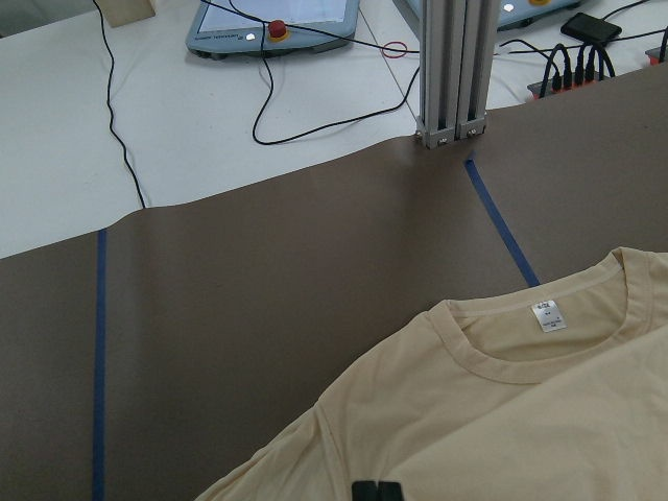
How much distance separates the camera from the spot at pixel x=445, y=454?
That's 35.1 centimetres.
Estimate the distance that separates the spot at pixel x=311, y=78 and the spot at pixel x=37, y=424.
Around 59.7 centimetres, point to point.
Tell me the distance between the spot at pixel x=614, y=170 and the spot at pixel x=180, y=275.
About 44.0 centimetres.
Is the spot at pixel x=443, y=191 less than 38 centimetres away from where the picture was taken?
no
If I'm looking through this camera, how far away is the spot at pixel x=614, y=170?
Maybe 47.1 centimetres.
